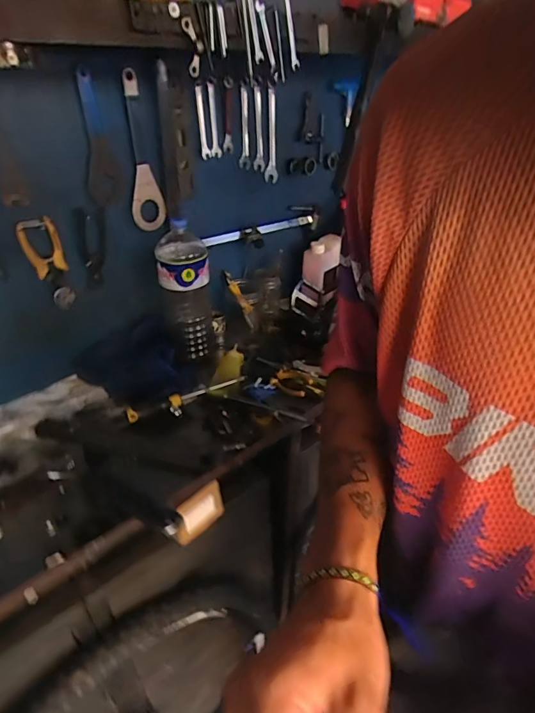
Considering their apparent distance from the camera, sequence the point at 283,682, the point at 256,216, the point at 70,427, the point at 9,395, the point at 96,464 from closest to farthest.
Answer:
the point at 283,682, the point at 96,464, the point at 70,427, the point at 9,395, the point at 256,216

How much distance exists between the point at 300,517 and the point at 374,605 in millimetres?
780

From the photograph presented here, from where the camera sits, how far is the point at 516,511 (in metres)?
0.250

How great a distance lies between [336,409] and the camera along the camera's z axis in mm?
405

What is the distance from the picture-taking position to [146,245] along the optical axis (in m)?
0.900

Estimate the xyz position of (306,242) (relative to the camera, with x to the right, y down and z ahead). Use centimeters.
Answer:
(10.6, -31.1, 119.5)

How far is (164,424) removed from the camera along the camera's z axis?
31.72 inches

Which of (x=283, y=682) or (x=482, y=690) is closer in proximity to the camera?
(x=283, y=682)

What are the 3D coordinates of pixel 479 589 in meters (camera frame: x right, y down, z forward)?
(0.143, 0.157, 0.294)

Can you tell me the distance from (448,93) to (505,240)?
0.267 feet

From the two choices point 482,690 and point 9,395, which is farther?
point 9,395

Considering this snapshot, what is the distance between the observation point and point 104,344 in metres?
0.934

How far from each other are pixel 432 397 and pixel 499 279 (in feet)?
0.277

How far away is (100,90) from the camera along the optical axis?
75.1cm

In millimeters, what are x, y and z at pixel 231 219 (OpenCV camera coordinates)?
(-84, -324, 1030)

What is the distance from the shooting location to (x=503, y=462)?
0.243 metres

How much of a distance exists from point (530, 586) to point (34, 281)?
2.673ft

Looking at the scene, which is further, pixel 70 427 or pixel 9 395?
pixel 9 395

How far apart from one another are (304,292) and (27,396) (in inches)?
27.04

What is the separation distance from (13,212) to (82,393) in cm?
35.5

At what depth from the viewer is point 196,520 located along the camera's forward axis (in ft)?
2.382

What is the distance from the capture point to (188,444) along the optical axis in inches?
30.03

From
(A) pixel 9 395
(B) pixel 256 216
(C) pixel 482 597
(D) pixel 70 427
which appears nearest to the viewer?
(C) pixel 482 597
